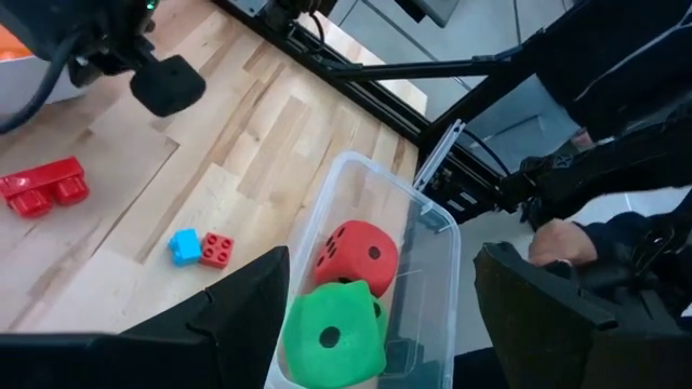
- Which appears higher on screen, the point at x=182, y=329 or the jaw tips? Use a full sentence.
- In the picture, the jaw tips appear higher than the point at x=182, y=329.
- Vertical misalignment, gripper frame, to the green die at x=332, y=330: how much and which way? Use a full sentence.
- Looking through the wrist camera, the vertical separation between the gripper's forward line and the green die at x=332, y=330 is 14.8 cm down.
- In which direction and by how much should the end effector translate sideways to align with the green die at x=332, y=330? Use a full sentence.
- The TCP must translate sideways to align with the green die at x=332, y=330, by 2.5 cm to the left.
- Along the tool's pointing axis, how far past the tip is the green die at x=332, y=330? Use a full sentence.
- In the pointing direction, the distance still to close between the jaws and the green die at x=332, y=330 is 14.1 cm.
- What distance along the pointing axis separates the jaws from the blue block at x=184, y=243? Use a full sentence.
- Measured along the approach axis, the fingertips are short of the blue block at x=184, y=243 by 23.3 cm.
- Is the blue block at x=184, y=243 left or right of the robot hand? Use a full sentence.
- To grasp the blue block at x=184, y=243, the jaws have to slide left.
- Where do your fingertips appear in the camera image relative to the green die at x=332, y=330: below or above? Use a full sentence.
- In the camera image, the fingertips are above the green die at x=332, y=330.
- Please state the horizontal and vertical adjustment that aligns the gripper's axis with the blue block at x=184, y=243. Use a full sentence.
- To center the blue block at x=184, y=243 on the tool axis, the gripper moves 18.5 cm to the left and 11.6 cm down.
